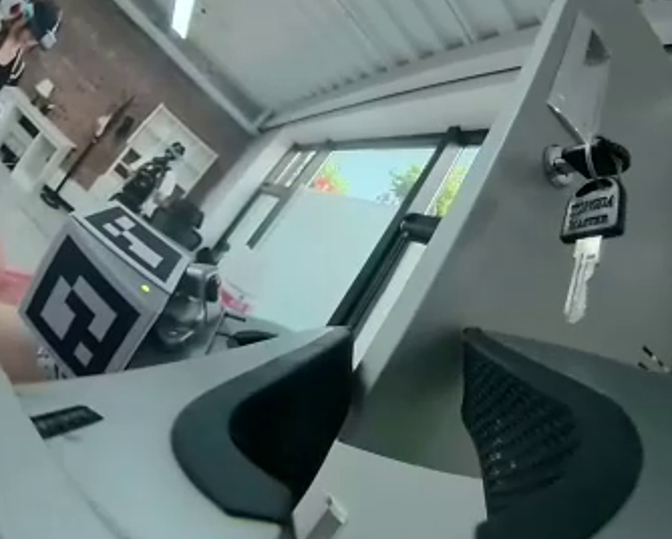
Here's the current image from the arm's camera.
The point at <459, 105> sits 1.367m from the camera.
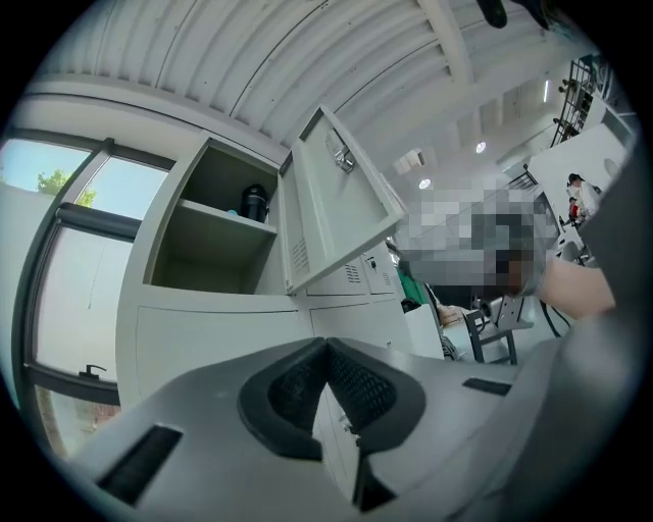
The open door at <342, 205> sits 0.216m from the camera.
